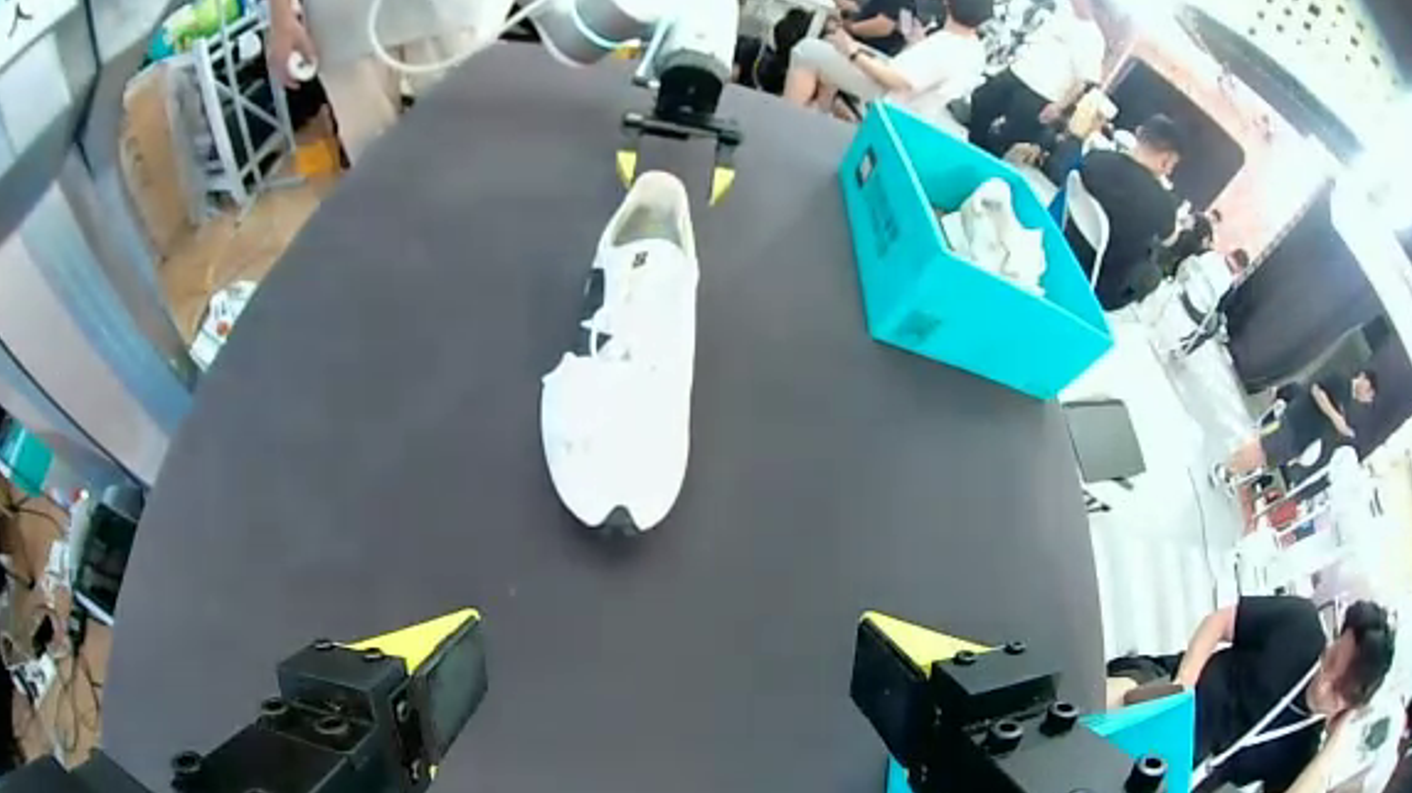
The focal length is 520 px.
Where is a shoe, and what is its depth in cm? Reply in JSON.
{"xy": [617, 395], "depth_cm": 33.5}
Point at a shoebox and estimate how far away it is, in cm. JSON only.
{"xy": [935, 306], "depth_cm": 46.8}
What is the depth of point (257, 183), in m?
1.37
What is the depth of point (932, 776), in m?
0.07
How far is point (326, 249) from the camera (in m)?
0.43
